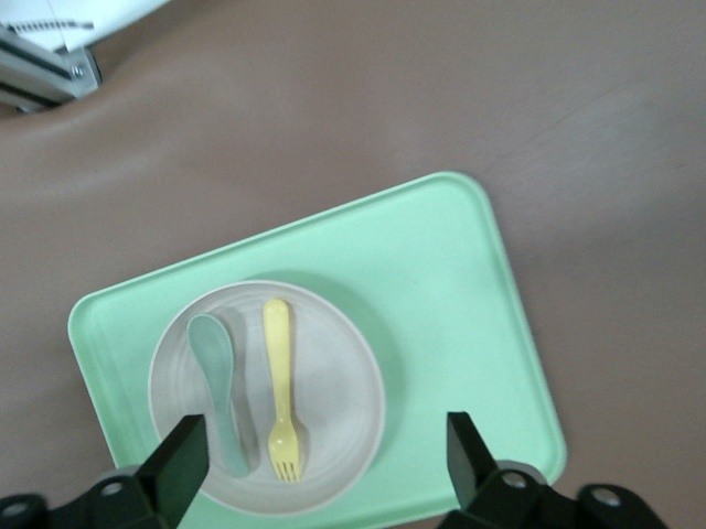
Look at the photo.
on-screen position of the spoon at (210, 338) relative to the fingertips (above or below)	above
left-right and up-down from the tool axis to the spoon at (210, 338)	4.2 in to the left; 0.8 in down
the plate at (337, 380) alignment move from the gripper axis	0.1 in to the left; 2.3 in down
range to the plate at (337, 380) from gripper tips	7.7 in
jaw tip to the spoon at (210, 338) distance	8.5 in
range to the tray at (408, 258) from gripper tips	7.8 in
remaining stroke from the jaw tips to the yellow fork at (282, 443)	7.1 in
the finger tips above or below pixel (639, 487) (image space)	above
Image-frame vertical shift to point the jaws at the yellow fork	down
